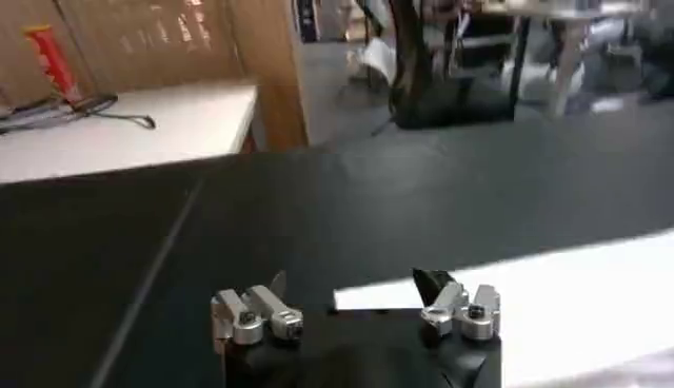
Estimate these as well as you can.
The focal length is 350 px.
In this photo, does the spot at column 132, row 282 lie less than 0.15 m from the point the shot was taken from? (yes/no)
no
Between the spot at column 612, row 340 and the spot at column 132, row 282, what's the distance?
About 43.0 cm.
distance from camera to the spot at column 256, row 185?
Looks like 51.8 cm.
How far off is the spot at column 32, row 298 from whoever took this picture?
The spot at column 32, row 298 sits about 36.7 cm away.
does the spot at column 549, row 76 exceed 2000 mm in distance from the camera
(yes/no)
yes
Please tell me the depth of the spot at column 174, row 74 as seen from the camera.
Maybe 124.7 cm.
